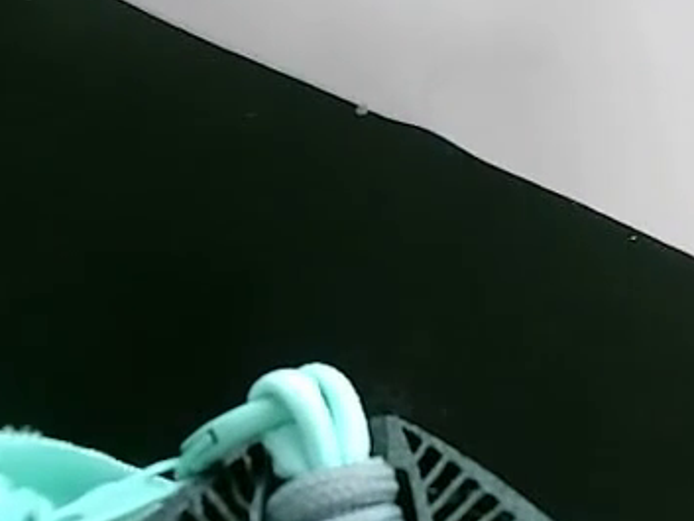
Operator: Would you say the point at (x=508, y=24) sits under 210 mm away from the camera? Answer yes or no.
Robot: no
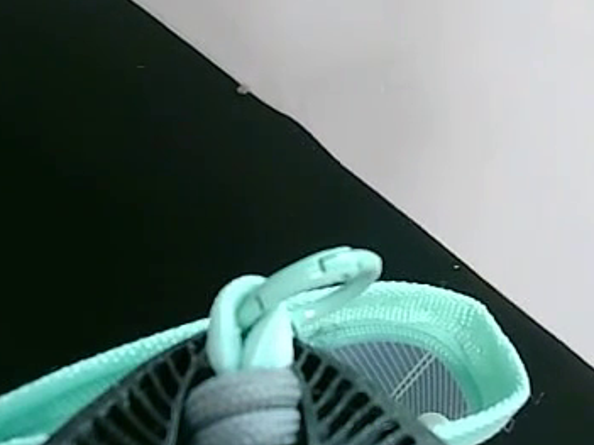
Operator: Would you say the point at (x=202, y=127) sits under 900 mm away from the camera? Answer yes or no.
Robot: yes
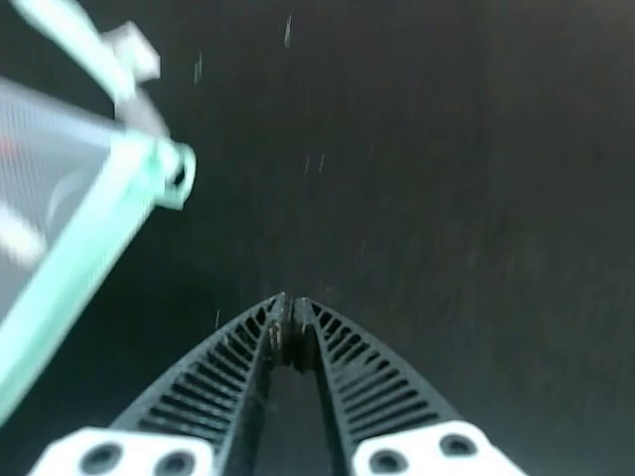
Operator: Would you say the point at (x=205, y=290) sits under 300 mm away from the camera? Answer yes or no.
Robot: yes
